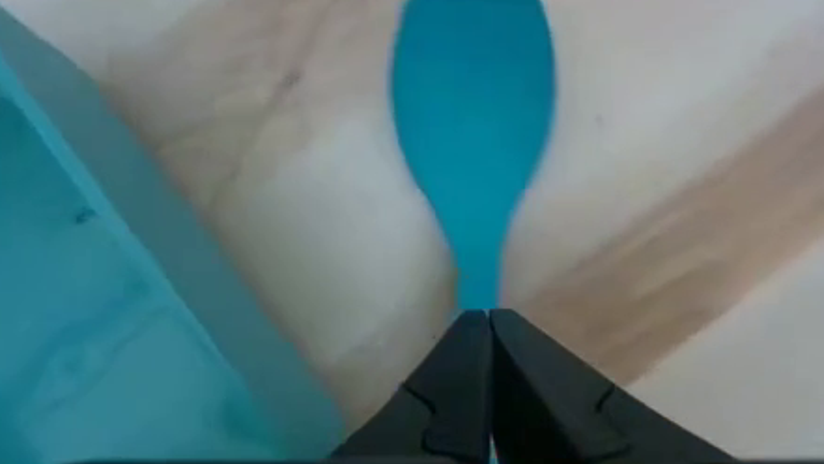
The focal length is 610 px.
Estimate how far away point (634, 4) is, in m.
0.14
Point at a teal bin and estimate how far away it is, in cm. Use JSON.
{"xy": [6, 264], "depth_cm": 13.7}
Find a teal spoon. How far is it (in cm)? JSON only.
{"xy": [473, 96], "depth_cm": 13.6}
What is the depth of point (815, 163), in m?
0.14
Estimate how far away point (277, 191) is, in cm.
13.9
